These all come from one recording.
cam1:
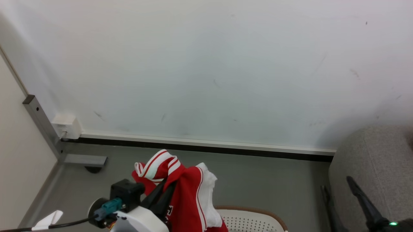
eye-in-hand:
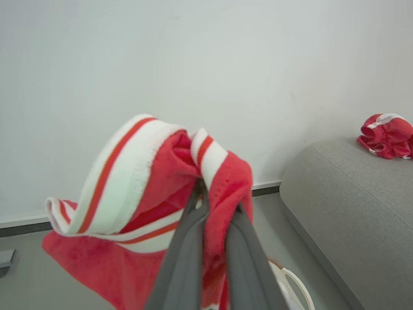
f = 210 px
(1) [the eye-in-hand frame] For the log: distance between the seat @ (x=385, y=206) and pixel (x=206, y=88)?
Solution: approximately 51.9 centimetres
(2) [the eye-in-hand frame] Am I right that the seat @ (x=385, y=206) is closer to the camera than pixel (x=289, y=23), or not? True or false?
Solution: true
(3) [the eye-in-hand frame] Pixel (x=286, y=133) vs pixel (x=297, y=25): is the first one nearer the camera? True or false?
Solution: false
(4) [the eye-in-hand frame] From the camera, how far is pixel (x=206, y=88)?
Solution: approximately 59.1 centimetres
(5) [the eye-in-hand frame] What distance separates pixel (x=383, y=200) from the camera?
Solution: approximately 45.6 centimetres
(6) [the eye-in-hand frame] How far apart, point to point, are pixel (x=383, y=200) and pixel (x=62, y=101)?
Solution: approximately 78.2 centimetres
